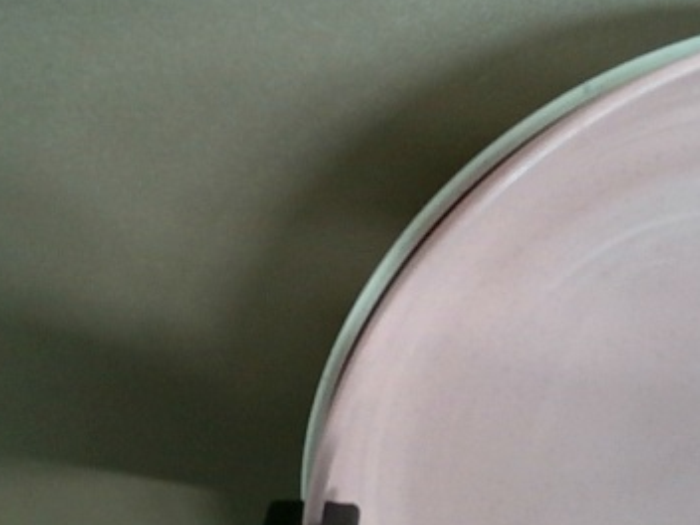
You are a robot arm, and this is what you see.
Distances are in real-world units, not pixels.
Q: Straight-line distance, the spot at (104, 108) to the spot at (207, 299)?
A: approximately 45 mm
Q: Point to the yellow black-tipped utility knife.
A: not found
